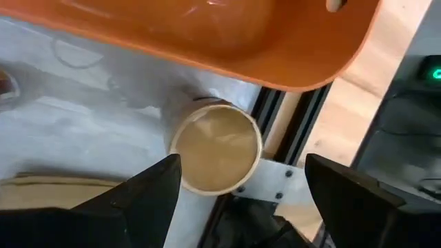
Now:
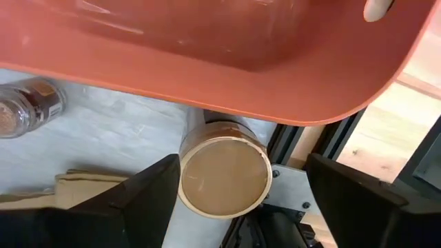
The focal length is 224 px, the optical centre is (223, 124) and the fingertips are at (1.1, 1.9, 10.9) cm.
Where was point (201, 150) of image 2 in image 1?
[188, 125]
